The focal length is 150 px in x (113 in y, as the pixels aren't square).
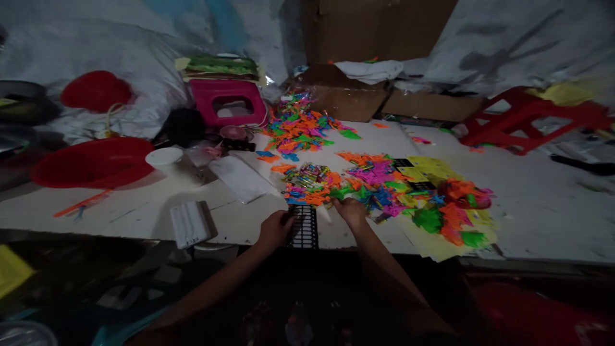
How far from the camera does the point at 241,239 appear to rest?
402mm

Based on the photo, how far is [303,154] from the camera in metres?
0.651

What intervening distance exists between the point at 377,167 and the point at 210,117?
0.718m

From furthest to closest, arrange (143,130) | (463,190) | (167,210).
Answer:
(143,130), (463,190), (167,210)

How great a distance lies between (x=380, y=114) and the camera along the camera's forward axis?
34.60 inches

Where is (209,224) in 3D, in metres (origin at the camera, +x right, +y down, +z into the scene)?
(-0.253, 0.189, 0.423)

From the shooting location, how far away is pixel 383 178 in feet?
1.813

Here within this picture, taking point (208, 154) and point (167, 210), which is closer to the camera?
point (167, 210)

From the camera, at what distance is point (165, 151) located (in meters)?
0.391

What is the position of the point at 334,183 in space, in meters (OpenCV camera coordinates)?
(0.120, 0.049, 0.535)

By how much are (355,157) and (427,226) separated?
379mm

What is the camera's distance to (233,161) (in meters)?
0.584

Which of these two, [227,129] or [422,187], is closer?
[422,187]

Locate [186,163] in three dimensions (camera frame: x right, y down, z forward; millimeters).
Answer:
(-306, -35, 409)

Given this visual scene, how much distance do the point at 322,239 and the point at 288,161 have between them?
0.380 m

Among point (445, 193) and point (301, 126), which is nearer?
point (445, 193)

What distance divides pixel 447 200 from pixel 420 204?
0.286 ft

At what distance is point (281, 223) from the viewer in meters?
0.359

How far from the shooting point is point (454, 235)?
43.4 cm

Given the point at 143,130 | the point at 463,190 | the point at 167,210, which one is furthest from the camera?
the point at 143,130

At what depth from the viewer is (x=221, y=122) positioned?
65.5 centimetres

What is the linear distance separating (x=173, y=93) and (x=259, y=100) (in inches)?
13.52

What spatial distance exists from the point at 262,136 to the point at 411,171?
2.201 feet
